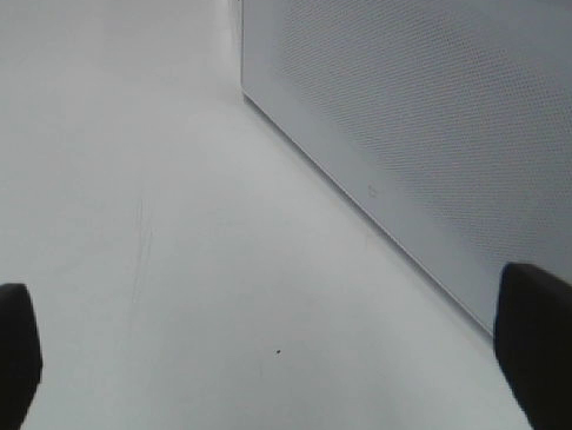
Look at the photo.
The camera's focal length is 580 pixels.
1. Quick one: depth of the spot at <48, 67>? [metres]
0.565 meters
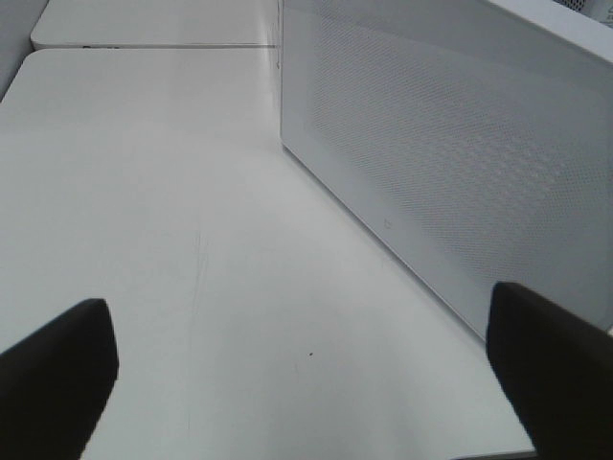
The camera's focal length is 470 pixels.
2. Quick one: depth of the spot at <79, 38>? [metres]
0.689 meters
